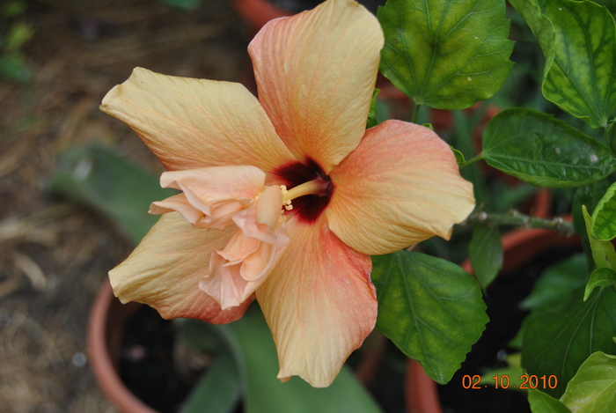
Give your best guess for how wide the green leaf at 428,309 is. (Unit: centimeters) 5.1 centimetres.
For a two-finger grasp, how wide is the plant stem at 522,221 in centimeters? 0.6 centimetres.
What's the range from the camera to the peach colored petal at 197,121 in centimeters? 32.4 centimetres.
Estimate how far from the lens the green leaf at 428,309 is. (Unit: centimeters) 35.3 centimetres.
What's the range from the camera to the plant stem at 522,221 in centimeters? 38.9 centimetres.
